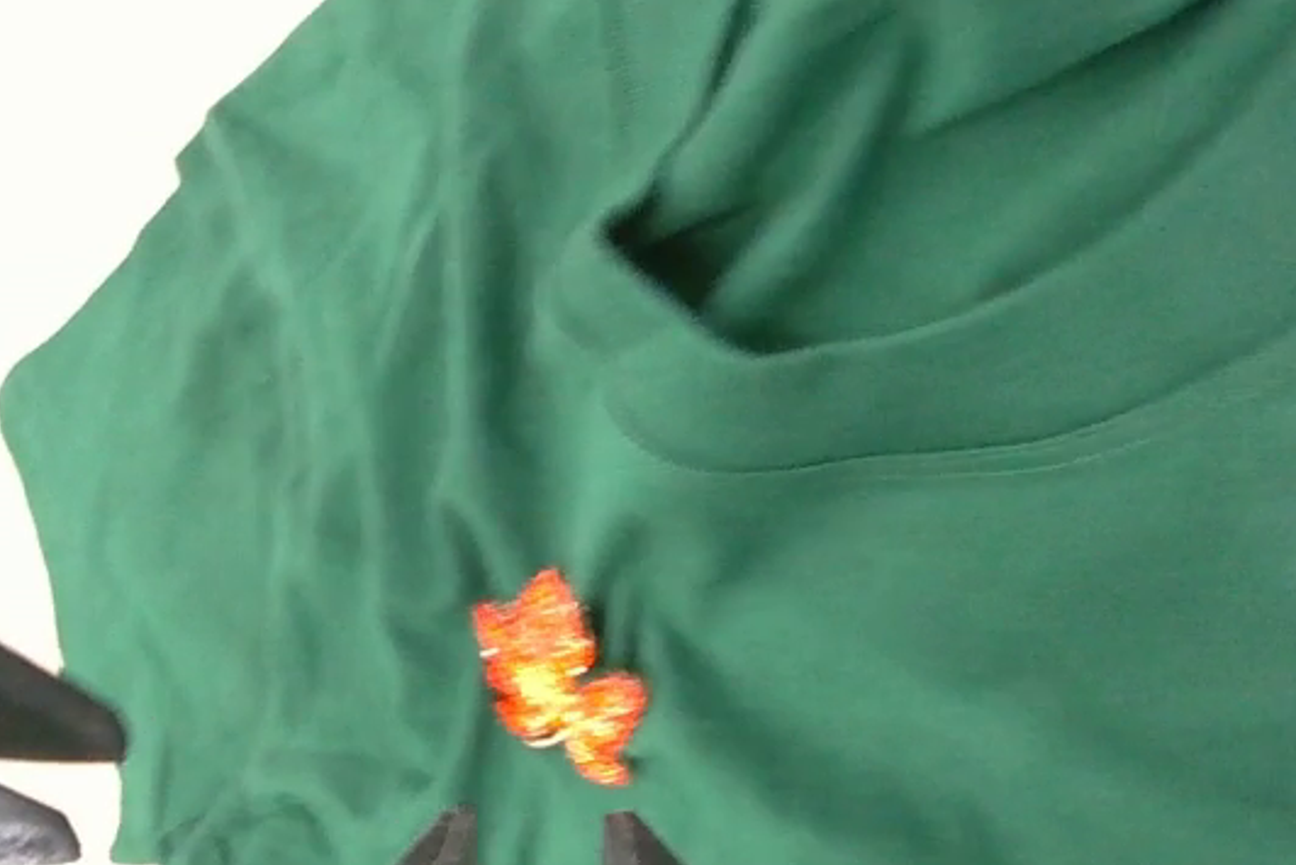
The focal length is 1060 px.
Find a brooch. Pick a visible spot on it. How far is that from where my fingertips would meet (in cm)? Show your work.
Where the fingertips would meet: at (538, 825), depth: about 14.6 cm
Brooch: at (556, 676), depth: about 21.7 cm
Forward = object depth - fingertip depth = 21.7 - 14.6 = 7.1 cm
Right of the fingertips: about 0.3 cm
Down from the fingertips: about -1.3 cm
Straight-line distance = sqrt(forward^2 + right^2 + down^2) = sqrt(7.1^2 + 0.3^2 + (-1.3)^2) = 7.2 cm
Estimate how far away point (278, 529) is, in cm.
29.3
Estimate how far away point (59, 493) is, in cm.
39.1
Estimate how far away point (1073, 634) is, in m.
0.153
